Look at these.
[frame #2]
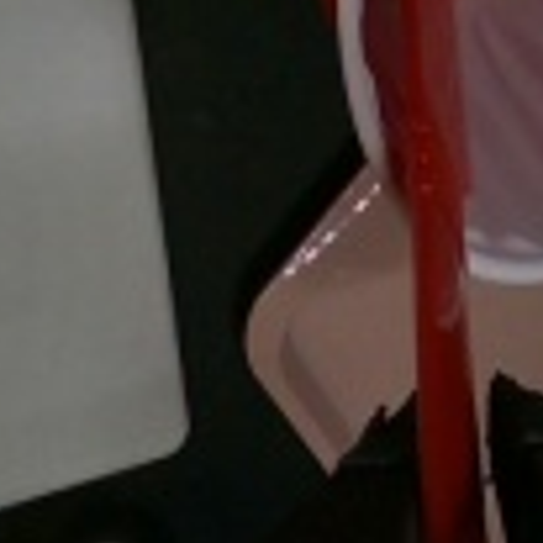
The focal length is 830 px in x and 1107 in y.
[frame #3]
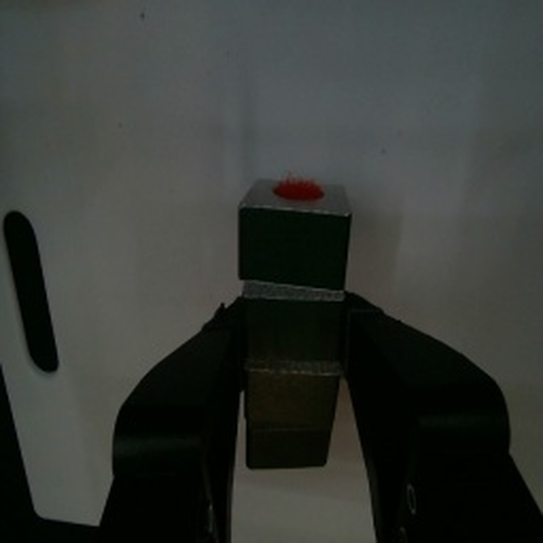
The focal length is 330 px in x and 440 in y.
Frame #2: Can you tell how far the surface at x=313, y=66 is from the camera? 26 centimeters
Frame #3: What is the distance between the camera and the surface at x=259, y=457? 14 centimeters
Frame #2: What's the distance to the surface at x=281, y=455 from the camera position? 31 centimeters
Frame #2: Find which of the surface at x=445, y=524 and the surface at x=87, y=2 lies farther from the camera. The surface at x=87, y=2
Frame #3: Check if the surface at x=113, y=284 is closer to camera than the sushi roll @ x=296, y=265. No
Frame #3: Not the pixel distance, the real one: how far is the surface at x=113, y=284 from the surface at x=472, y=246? 19 centimeters
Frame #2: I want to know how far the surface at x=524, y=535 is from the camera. 11 centimeters
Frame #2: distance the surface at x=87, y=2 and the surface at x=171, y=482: 13 centimeters
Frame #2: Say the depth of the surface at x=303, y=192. 27 centimeters
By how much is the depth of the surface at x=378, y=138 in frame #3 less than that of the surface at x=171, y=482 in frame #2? 15 centimeters
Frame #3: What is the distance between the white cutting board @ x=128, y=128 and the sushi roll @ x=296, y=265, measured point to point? 11 centimeters
